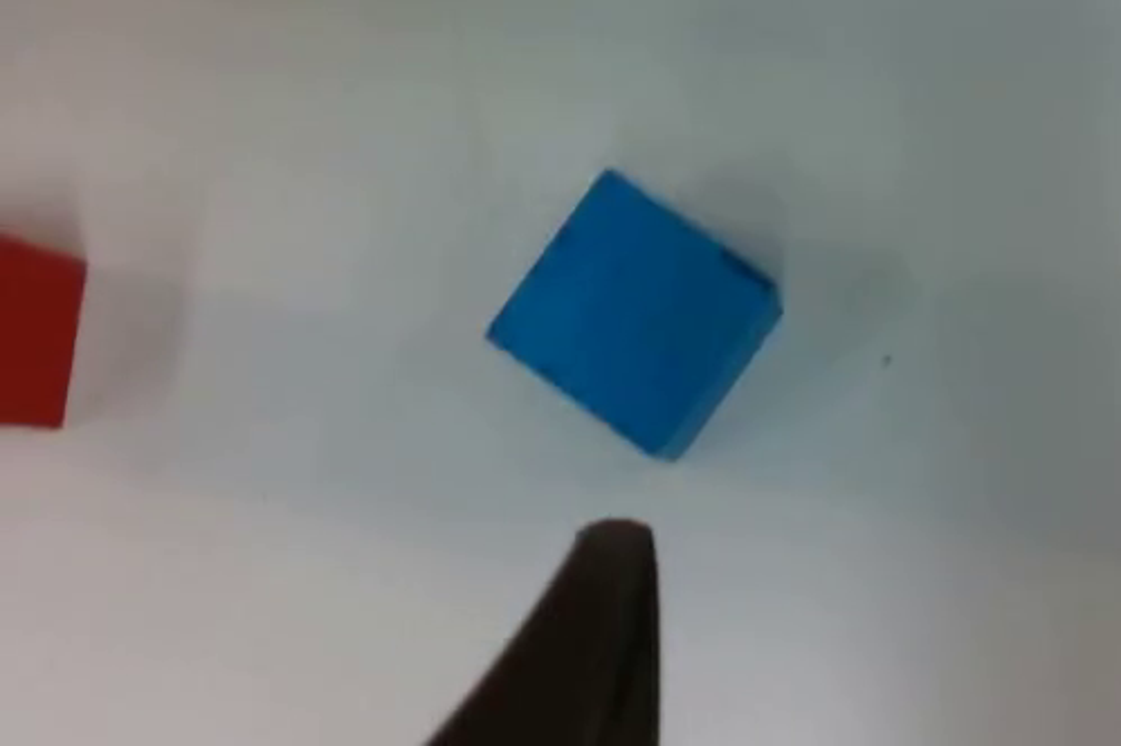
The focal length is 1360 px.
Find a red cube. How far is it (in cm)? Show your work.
Location: (41, 284)
Edge pixels: (43, 250), (43, 425)
Apparent size = 425 - 250 = 175 px
Real size ≈ 4.7 cm
Depth = focal length · real size / apparent size = 1360 · 4.7 / 175 = 36.5 cm
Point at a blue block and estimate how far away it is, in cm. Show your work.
Location: (636, 313)
Edge pixels: (578, 401), (700, 231)
Apparent size = √((700 - 578)² + (401 - 231)²) = 209 px
Real size ≈ 4.9 cm
Depth = focal length · real size / apparent size = 1360 · 4.9 / 209 = 31.9 cm
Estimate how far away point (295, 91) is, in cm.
38.5
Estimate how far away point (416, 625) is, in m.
0.352
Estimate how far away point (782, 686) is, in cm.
34.0
